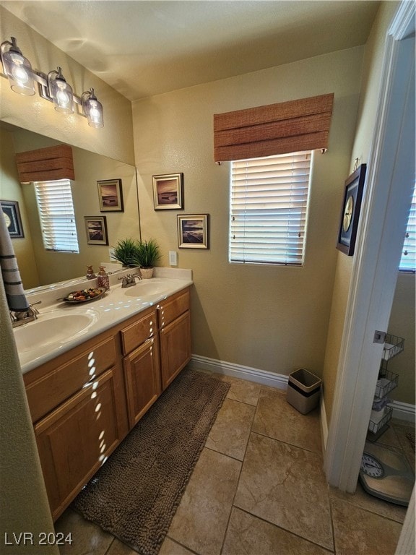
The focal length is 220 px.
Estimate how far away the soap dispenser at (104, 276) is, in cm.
174.3
